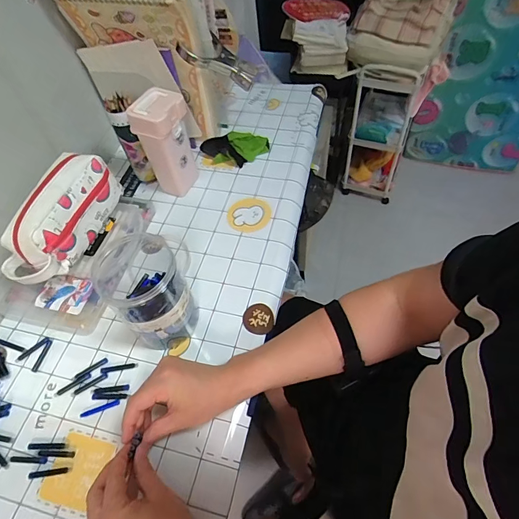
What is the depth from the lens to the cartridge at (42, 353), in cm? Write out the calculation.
Opposite edges: (50, 338), (34, 372)
Actual span across the view ≈ 5.4 cm
Span in pixels = sqrt((50 - 34)^2 + (372 - 338)^2) = 38 px
Focal length ≈ 370 px
Depth = focal length * actual span / span in pixels = 370 * 5.4 / 38 = 52.6 cm
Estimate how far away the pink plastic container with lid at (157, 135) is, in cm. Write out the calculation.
Opposite edges: (151, 88), (180, 196)
Actual span across the view ≈ 19.8 cm
Span in pixels = sqrt((180 - 151)^2 + (196 - 88)^2) = 112 px
Depth = focal length * actual span / span in pixels = 370 * 19.8 / 112 = 65.4 cm
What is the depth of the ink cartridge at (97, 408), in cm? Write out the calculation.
Opposite edges: (80, 417), (120, 400)
Actual span across the view ≈ 5.8 cm
Span in pixels = sqrt((120 - 80)^2 + (417 - 400)^2) = 43 px
Depth = focal length * actual span / span in pixels = 370 * 5.8 / 43 = 49.9 cm
